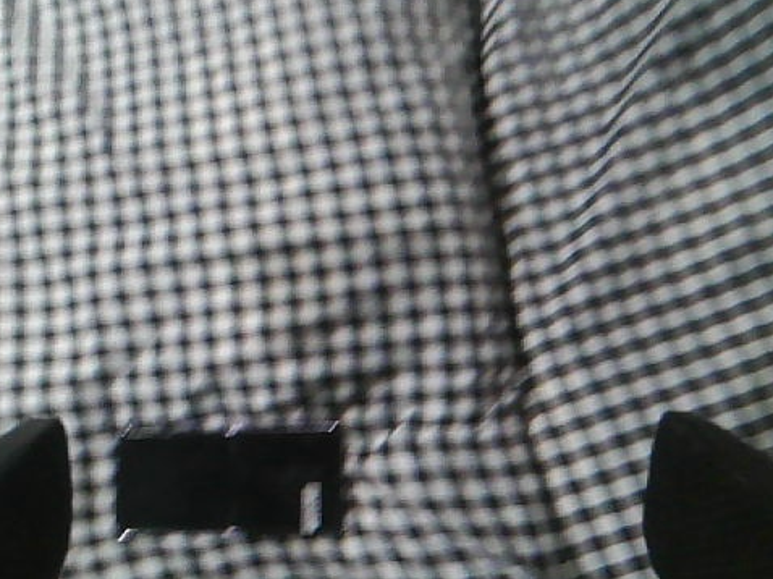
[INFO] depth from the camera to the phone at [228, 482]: 565 millimeters.
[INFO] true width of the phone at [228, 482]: 65 millimeters.
